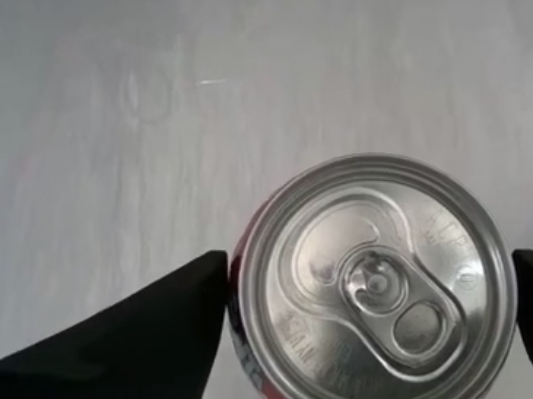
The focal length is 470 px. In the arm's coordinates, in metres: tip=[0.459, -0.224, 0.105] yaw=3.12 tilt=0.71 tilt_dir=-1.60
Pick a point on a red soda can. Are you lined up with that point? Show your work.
Red soda can: at (373, 303)
Where the gripper would land, going straight down: (363, 270)
Error right in the picture ≈ 0.000 m
Error up in the picture ≈ -0.009 m
Picture right, in the arm's axes = (cos(yaw), sin(yaw)) = (cos(3.12), sin(3.12)) = (-1.000, 0.022)
Picture up, in the arm's axes = (-sin(yaw), cos(yaw)) = (-0.022, -1.000)
Move = error right × picture right + error up × picture up = 0.000 × (-1.000, 0.022) + (-0.009) × (-0.022, -1.000) = (0.000, 0.009) m
Target = tip + move = (0.459, -0.224) + (0.000, 0.009) = (0.459, -0.215) m
Length of the move = √(0.000² + 0.009²) = 0.009 m
Lined up (within 0.02 m)? 0.009 < 0.02, so yes
